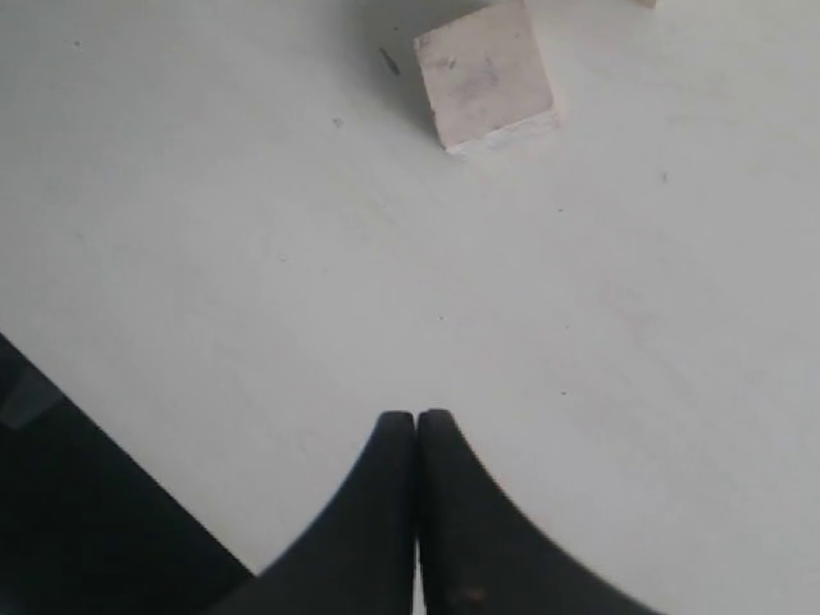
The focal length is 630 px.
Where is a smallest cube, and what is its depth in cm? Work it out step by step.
Location: (482, 69)
Edge pixels: (428, 95), (541, 61)
Span in the image = √((541 - 428)² + (95 - 61)²) = 118 px
Real span ≈ 3.8 cm
Distance from the camera = focal length × real span / span in the image = 630 × 3.8 / 118 = 20.3 cm
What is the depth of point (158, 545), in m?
0.30
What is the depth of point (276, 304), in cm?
27.9
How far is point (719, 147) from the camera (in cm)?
22.9
